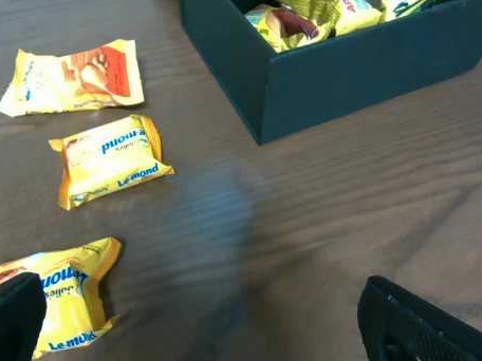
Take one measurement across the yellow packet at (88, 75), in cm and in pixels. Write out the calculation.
Real size ≈ 11.3 cm
Edges: (9, 84), (138, 71)
Size in pixels = √((138 − 9)² + (84 − 71)²) = 130 px
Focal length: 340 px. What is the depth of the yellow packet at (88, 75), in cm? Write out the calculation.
Depth = focal length × real size / size in pixels = 340 × 11.3 / 130 = 29.6 cm
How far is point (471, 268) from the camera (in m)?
0.196
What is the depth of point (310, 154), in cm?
25.4
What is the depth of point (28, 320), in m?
0.091
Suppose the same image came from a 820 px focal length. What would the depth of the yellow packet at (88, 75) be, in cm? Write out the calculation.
Depth = focal length × real size / size in pixels = 820 × 11.3 / 130 = 71.3 cm
